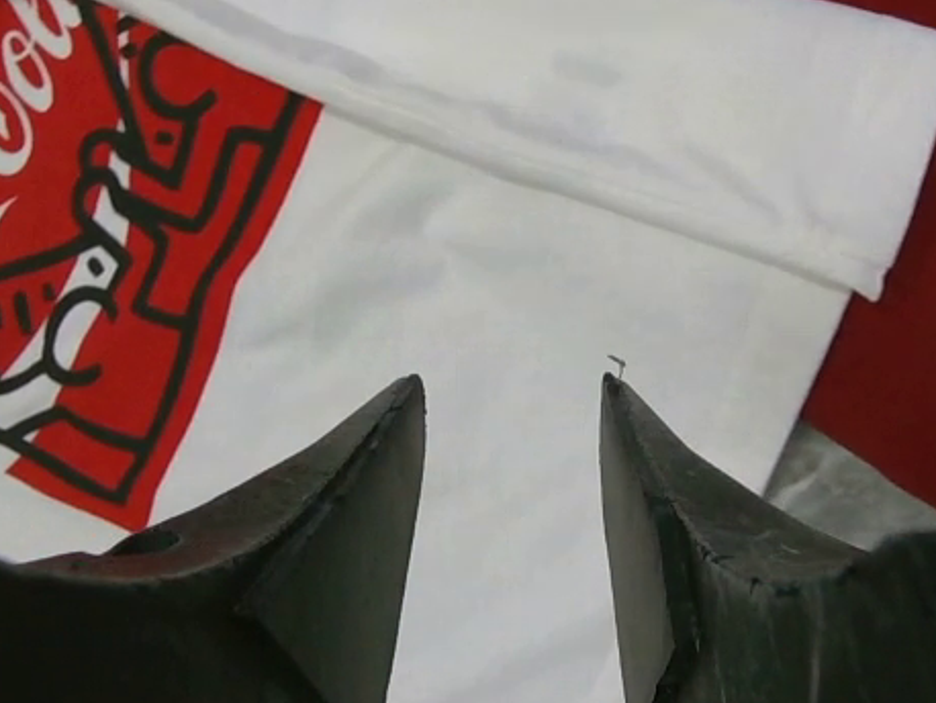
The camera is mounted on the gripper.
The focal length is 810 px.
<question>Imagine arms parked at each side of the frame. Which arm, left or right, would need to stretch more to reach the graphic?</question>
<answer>right</answer>
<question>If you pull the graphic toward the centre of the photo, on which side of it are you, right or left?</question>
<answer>right</answer>
